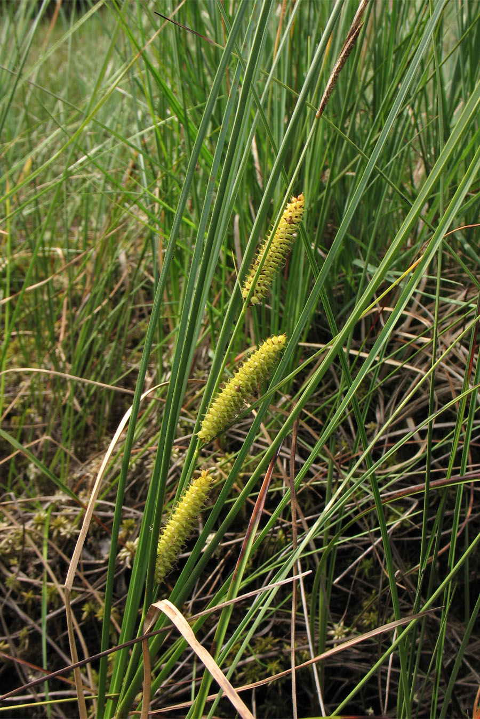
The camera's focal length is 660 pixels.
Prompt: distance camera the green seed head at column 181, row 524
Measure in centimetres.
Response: 25.9 cm.

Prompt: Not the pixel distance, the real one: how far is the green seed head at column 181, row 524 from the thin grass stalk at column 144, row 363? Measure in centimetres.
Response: About 6.6 cm apart.

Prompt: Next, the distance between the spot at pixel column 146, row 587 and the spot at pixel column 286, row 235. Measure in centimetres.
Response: Around 15.1 cm.

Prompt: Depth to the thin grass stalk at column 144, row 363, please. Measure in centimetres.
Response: Roughly 26.9 cm.

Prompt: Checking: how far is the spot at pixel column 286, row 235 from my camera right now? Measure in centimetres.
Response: It's roughly 25.4 cm from the lens.

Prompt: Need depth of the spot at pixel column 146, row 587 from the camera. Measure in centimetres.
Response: The camera is 26.9 cm from the spot at pixel column 146, row 587.

